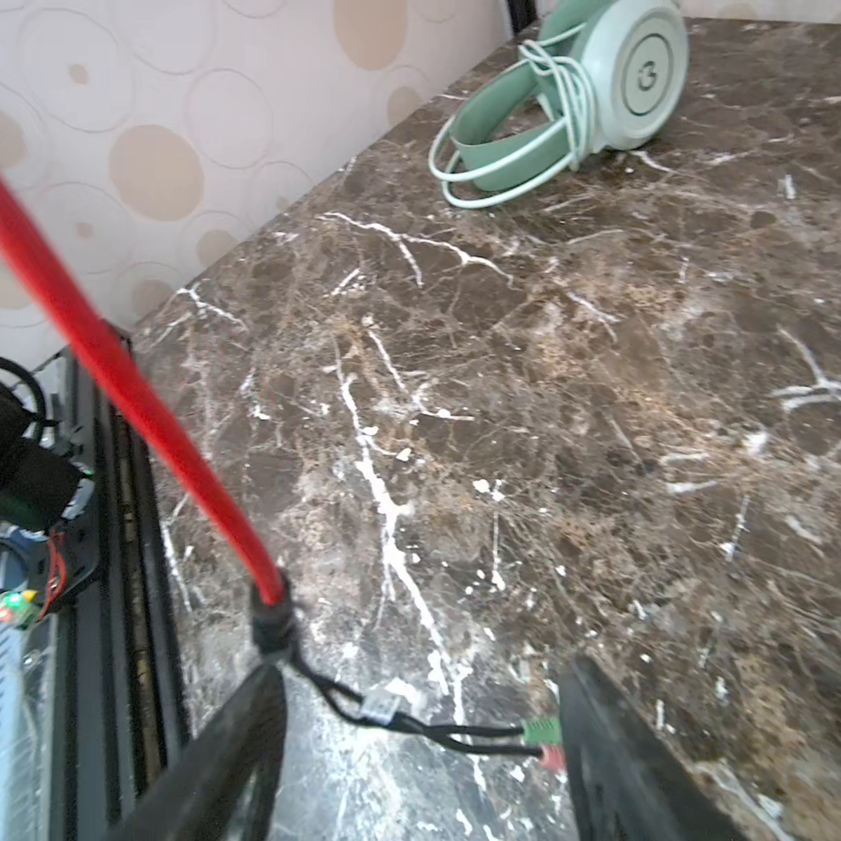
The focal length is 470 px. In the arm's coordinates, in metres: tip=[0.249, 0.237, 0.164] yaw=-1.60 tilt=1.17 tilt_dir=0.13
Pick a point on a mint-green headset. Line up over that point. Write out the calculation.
Mint-green headset: pixel (608, 57)
Going straight down, the gripper lands at: (541, 756)
Gap right in the picture ≈ 0.131 m
Gap up in the picture ≈ 0.400 m
Picture right, in the arm's axes = (cos(yaw), sin(yaw)) = (cos(-1.60), sin(-1.60)) = (-0.029, -1.000)
Picture up, in the arm's axes = (-sin(yaw), cos(yaw)) = (1.000, -0.029)
Move = gap right * picture right + gap up * picture up = 0.131 * (-0.029, -1.000) + 0.400 * (1.000, -0.029) = (0.396, -0.143) m
Target = tip + move = (0.249, 0.237) + (0.396, -0.143) = (0.645, 0.094) m
Length of the move = sqrt(0.396^2 + (-0.143)^2) = 0.421 m
Already lined up (within 0.02 m)? 0.421 >= 0.02, so no
